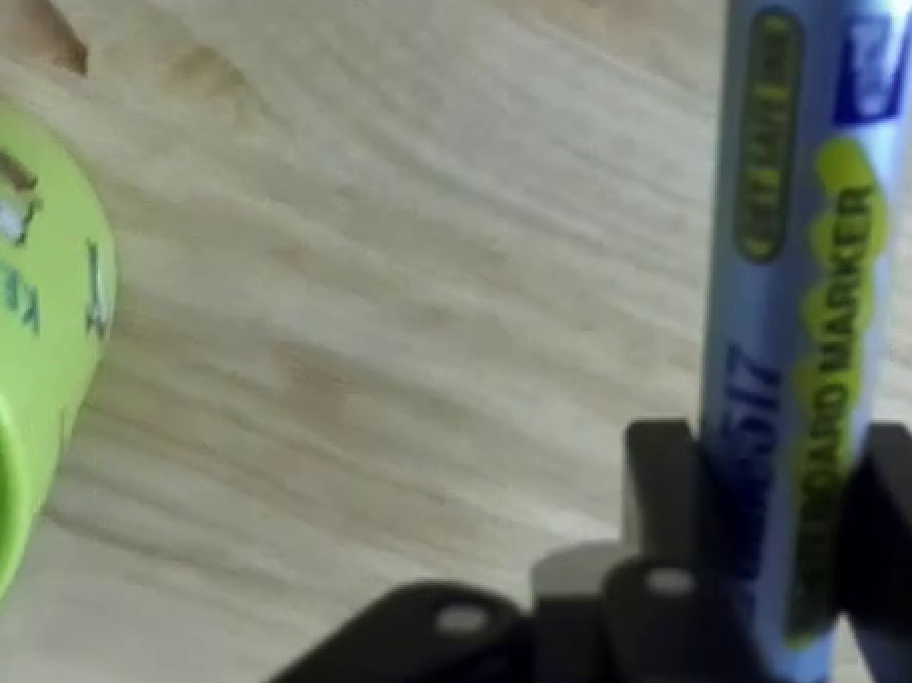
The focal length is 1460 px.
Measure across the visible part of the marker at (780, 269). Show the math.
Physical span ≈ 1.8 cm
Edges: (711, 260), (888, 285)
Span in the image = √((888 − 711)² + (285 − 260)²) = 179 px
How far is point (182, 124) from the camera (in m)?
0.31
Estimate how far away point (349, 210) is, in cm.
31.8
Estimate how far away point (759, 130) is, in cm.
13.9
